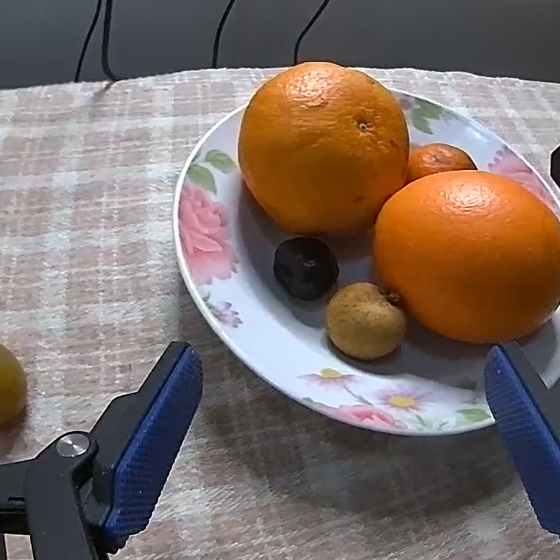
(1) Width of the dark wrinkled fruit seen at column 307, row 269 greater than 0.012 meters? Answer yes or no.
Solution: yes
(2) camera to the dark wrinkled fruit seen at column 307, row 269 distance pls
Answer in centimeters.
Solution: around 17.6 centimeters
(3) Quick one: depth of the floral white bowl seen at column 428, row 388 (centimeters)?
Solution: around 15.7 centimeters
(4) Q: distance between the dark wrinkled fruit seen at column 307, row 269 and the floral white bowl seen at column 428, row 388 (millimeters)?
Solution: around 62 millimeters
